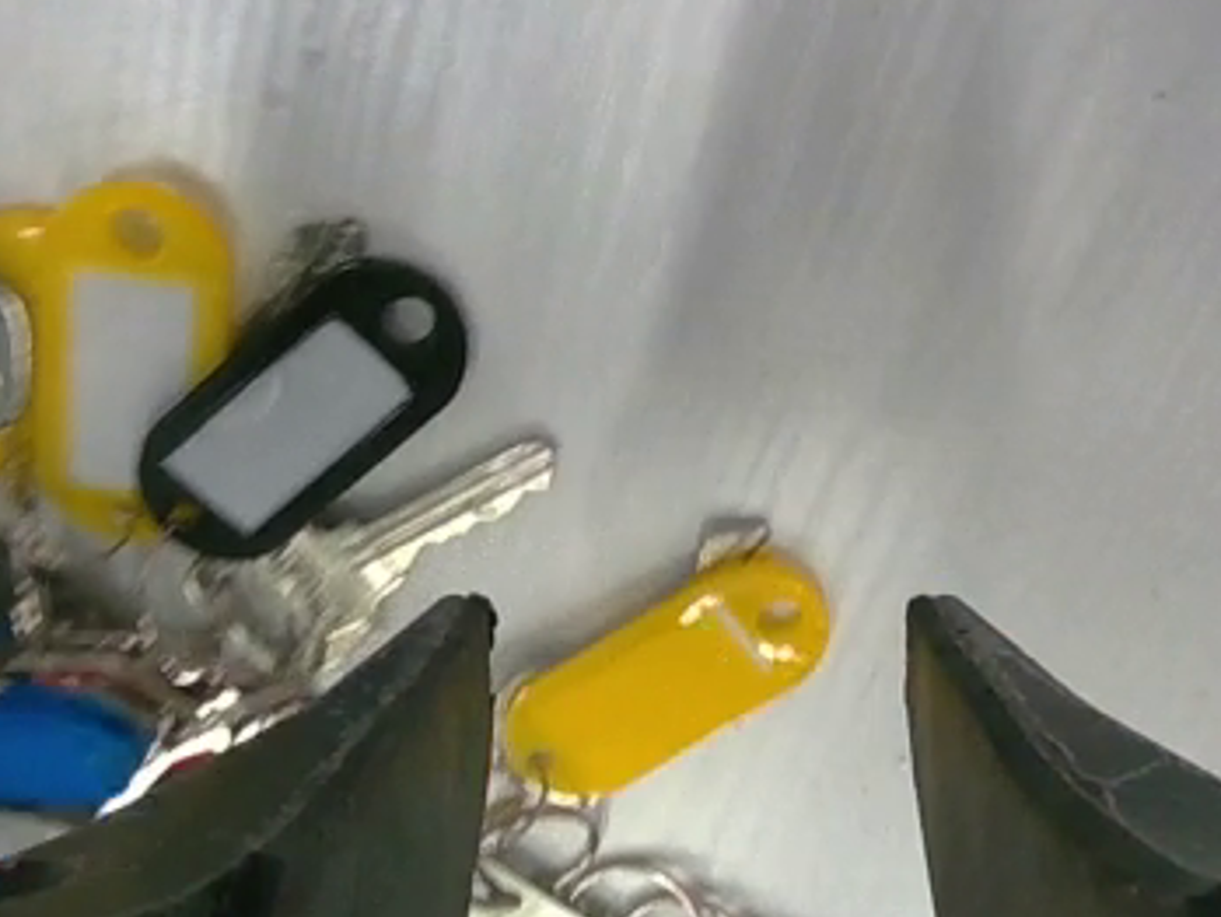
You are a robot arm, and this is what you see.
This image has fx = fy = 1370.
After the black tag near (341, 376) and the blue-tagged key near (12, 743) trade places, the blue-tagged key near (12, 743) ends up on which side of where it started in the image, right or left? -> right
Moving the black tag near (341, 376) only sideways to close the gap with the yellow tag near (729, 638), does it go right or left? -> right
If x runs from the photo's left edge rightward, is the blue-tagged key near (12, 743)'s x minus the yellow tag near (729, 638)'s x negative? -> yes
